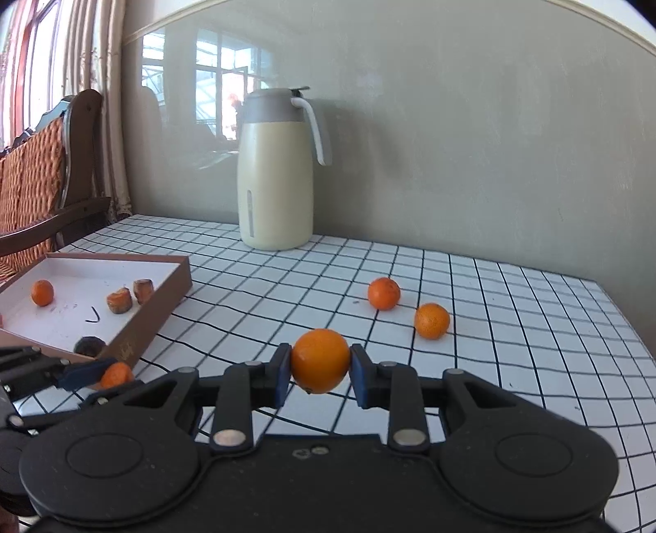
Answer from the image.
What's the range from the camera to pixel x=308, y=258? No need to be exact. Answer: Roughly 0.50m from the viewpoint.
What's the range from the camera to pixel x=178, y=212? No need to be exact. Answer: Roughly 0.75m from the viewpoint.
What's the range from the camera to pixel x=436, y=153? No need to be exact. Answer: Roughly 0.49m from the viewpoint.
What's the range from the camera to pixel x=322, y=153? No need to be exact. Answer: Roughly 0.44m from the viewpoint.
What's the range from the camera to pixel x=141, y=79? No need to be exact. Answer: Roughly 0.61m from the viewpoint.
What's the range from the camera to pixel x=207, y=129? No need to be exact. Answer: Roughly 0.62m from the viewpoint.
